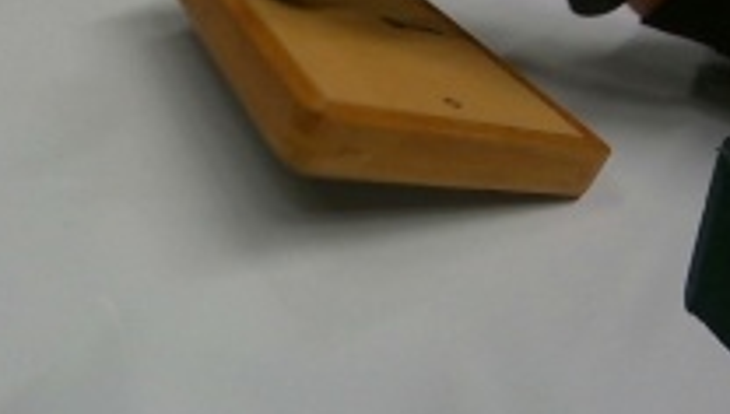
board pixel: (380,71)
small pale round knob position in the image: Not in view
dist the spot at pixel (359,145) to the spot at pixel (629,331): 9.1cm
